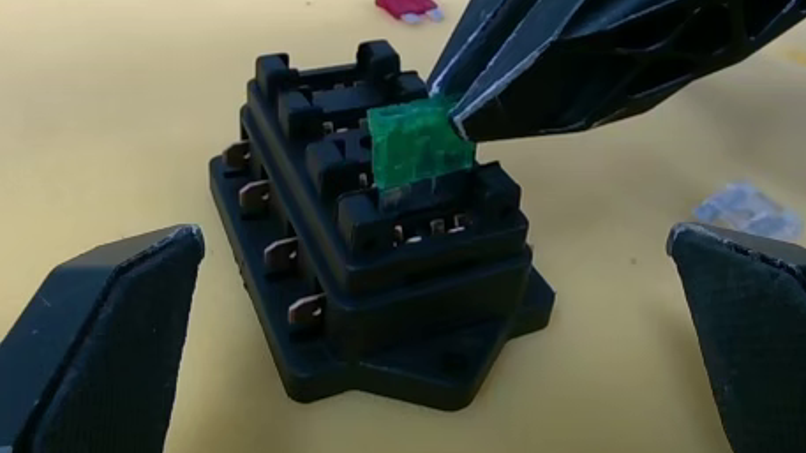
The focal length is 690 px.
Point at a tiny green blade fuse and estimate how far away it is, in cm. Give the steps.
Position in the image: (418, 145)
Opposite edges: (410, 103), (429, 178)
Size in the image = √((429 − 410)² + (178 − 103)²) = 77 px
True size ≈ 1.3 cm
Depth = focal length × true size ÷ size in the image = 690 × 1.3 ÷ 77 = 11.6 cm
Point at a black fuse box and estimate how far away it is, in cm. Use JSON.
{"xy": [399, 300], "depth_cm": 11.2}
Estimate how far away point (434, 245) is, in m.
0.112
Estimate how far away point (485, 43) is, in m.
0.107
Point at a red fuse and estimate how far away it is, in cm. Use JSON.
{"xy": [406, 4], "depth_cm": 23.8}
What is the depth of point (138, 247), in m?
0.087
